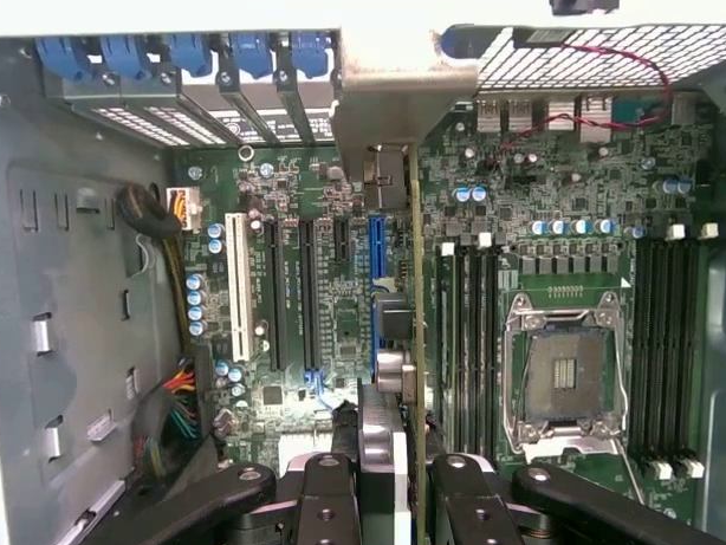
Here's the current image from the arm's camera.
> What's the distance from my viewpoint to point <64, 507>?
0.166 m
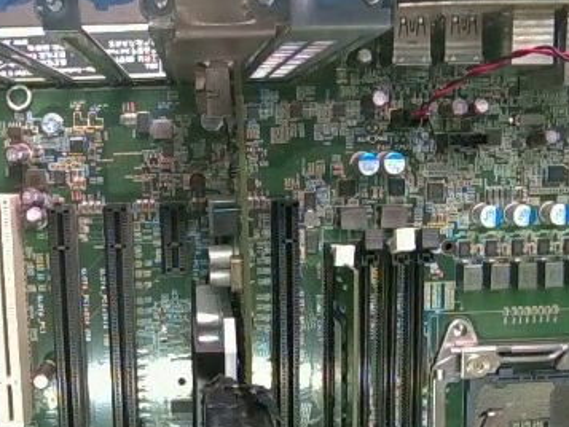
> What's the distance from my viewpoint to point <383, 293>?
0.241 m
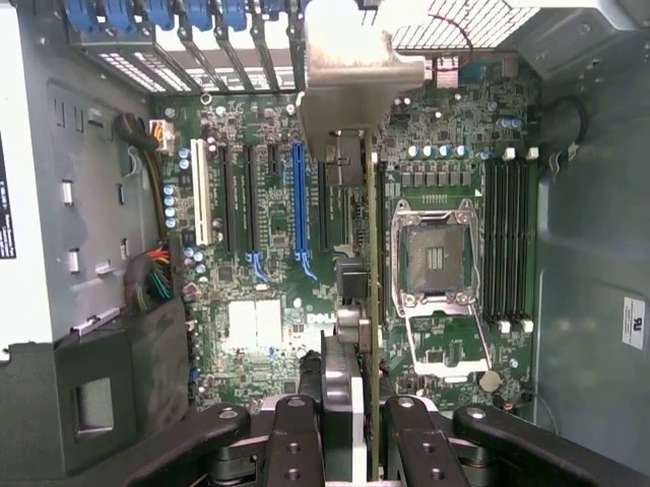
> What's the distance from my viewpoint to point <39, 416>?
0.203 m
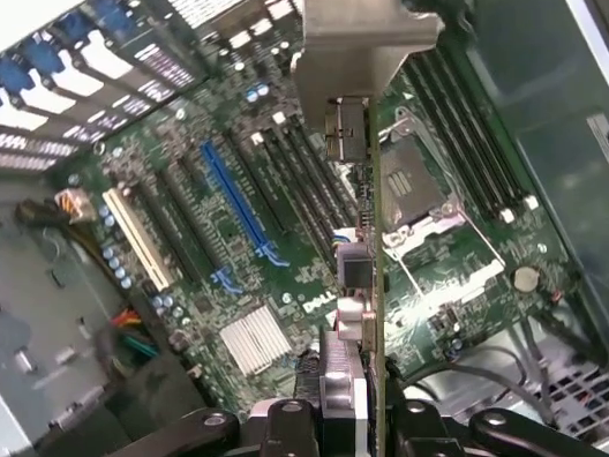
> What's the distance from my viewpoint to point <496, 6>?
0.268 m
